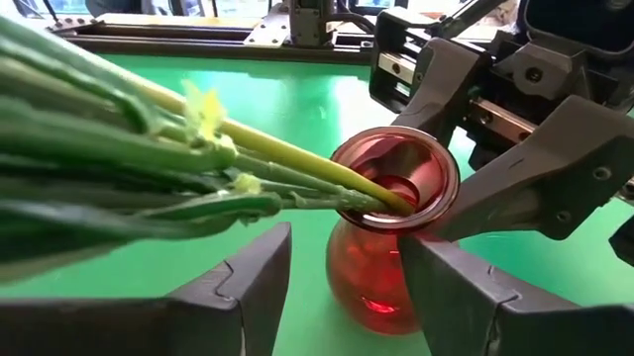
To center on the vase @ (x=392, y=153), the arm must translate right.
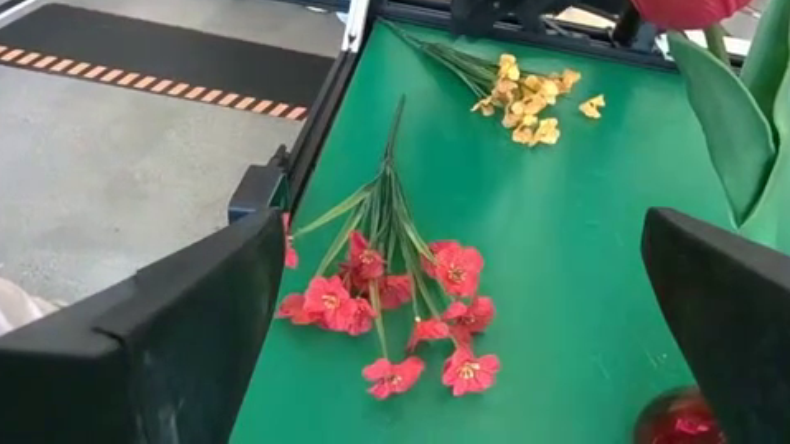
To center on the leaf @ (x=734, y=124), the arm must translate right.
